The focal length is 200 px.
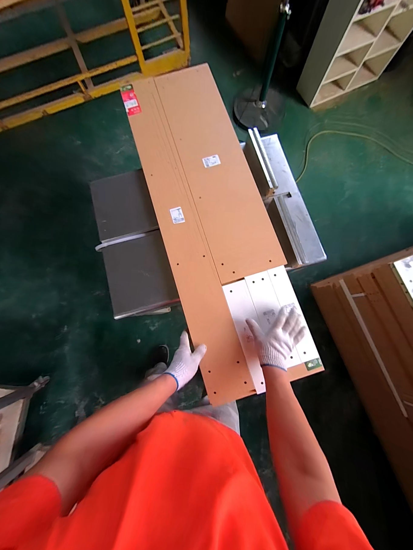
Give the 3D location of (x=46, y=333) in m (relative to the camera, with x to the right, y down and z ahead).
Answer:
(-1.068, 0.389, 1.307)

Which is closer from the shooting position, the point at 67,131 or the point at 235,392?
the point at 235,392

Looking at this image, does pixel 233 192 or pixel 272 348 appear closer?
pixel 272 348

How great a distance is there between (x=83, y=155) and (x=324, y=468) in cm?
214.6

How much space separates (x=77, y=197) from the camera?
5.331 ft

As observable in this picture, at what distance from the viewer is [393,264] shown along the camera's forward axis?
2.257 feet

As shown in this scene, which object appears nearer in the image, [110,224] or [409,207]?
[110,224]

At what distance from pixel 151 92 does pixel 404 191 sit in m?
1.822

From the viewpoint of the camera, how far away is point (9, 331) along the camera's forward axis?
1.421 meters

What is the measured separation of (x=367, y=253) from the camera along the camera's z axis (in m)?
1.359

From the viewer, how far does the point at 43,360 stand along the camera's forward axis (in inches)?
53.89

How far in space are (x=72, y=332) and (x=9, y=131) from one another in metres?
1.425

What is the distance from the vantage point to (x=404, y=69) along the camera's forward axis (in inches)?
59.70

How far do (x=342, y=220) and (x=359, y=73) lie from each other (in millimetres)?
1173

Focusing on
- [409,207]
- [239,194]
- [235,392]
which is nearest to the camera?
[235,392]

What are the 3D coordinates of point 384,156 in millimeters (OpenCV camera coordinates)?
(1383, -921, 1517)

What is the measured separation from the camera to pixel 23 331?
1292 millimetres

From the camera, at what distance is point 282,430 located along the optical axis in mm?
403

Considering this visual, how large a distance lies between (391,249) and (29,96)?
258.8 centimetres

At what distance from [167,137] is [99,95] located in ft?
3.856

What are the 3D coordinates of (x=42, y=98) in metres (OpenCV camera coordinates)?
(-1.070, -1.153, 1.280)

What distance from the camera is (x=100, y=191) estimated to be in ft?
2.263

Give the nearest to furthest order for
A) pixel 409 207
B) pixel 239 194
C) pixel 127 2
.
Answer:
pixel 239 194 < pixel 127 2 < pixel 409 207
